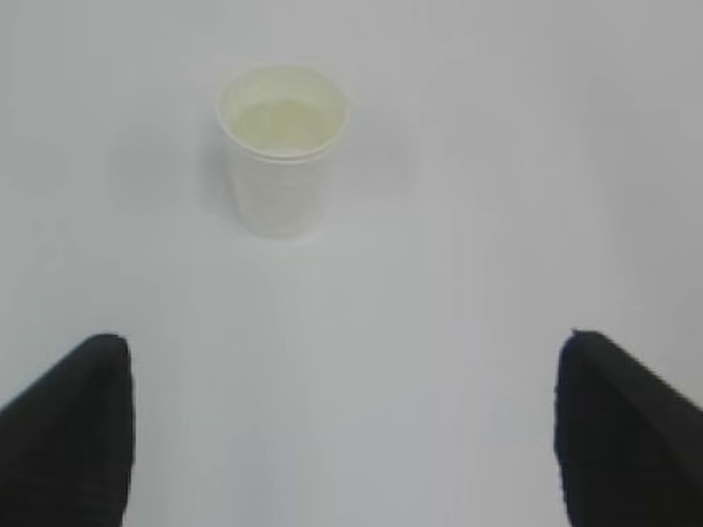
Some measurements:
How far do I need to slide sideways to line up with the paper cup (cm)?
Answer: left 3.0
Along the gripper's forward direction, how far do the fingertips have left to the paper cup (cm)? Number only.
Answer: 33.5
